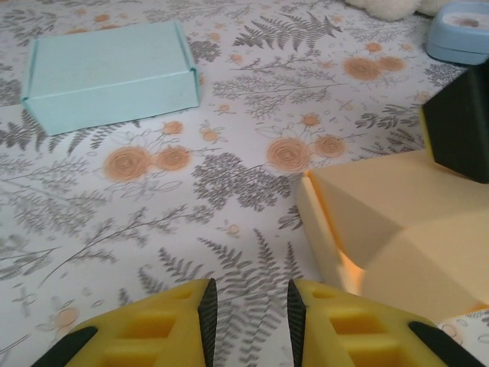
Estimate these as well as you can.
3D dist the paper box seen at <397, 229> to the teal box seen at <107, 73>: 10.8 inches
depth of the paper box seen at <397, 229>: 5.0 inches
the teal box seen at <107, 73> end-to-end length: 6.1 inches
